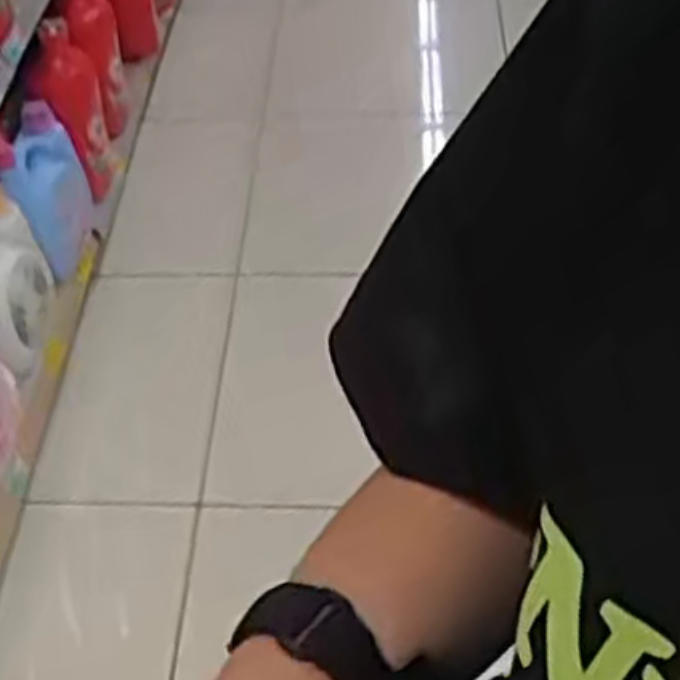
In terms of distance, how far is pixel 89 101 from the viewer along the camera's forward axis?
1.784m

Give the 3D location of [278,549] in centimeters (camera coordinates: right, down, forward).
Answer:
(-9.2, 31.2, 166.3)

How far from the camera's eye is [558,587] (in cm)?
28.4

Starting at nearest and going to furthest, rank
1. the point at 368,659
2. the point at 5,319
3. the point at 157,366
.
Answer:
the point at 368,659, the point at 5,319, the point at 157,366

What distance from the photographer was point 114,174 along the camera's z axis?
6.356 feet

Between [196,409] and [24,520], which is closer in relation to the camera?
[24,520]

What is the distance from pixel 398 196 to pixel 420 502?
72.08 inches

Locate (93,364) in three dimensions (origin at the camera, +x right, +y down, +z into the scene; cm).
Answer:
(-40.0, 4.0, 179.6)

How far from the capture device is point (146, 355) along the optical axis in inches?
74.77

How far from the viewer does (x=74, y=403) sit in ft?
5.743

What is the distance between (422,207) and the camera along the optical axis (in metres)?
0.377

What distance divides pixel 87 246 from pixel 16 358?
1.011ft

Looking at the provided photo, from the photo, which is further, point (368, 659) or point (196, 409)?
point (196, 409)

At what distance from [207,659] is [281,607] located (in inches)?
47.41

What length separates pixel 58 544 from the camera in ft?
5.971

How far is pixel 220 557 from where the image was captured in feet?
5.330

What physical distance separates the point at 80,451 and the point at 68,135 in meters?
0.504

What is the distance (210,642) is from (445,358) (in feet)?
4.109

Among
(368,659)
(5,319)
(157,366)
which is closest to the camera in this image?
(368,659)

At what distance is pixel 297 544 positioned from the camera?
1.682 metres

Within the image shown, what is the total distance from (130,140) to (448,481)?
5.626 feet

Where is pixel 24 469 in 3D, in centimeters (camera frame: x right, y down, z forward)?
(-47.4, 19.4, 165.5)
